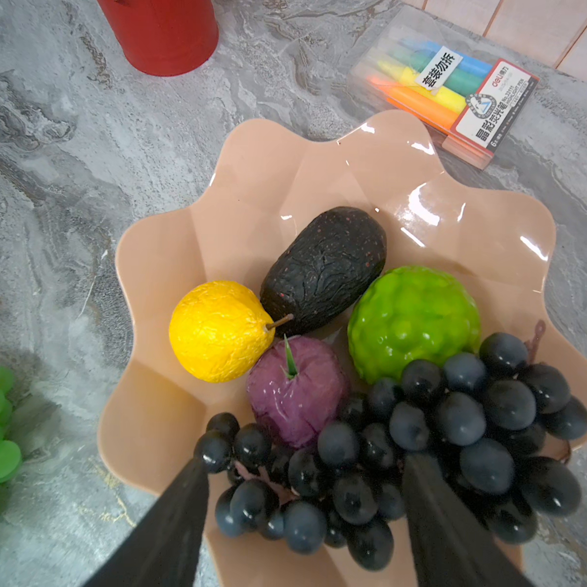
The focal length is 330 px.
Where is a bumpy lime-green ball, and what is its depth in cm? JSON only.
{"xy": [416, 314], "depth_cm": 15.7}
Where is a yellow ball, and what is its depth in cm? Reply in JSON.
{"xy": [220, 337], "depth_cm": 16.0}
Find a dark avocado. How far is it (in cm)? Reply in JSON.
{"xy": [324, 272], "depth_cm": 18.5}
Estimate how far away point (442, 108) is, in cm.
27.0
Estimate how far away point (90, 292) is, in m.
0.24
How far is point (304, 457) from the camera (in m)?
0.15
